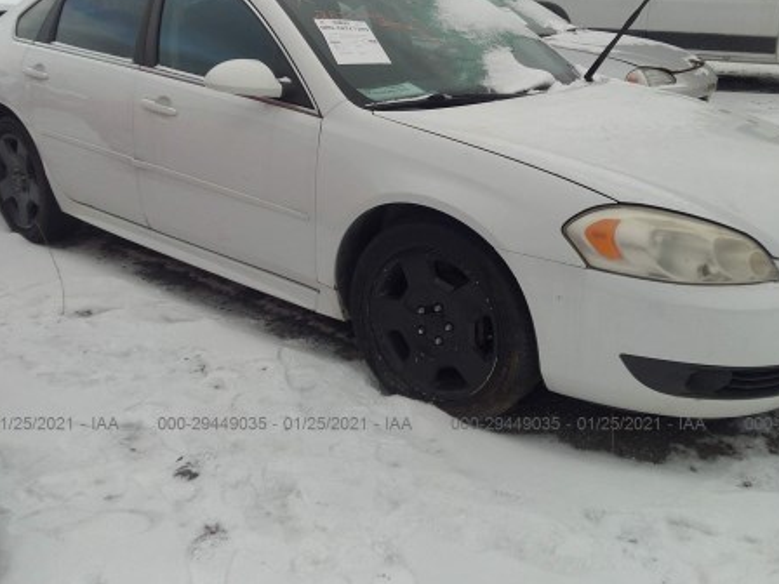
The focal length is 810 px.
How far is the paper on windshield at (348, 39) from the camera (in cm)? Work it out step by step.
Endpoints: (315, 18), (390, 63)
Actual span ≈ 33.4 cm
Span in the image = √((390 - 315)² + (63 - 18)²) = 87 px
Distance = focal length · actual span / span in the image = 810 · 33.4 / 87 = 311.0 cm
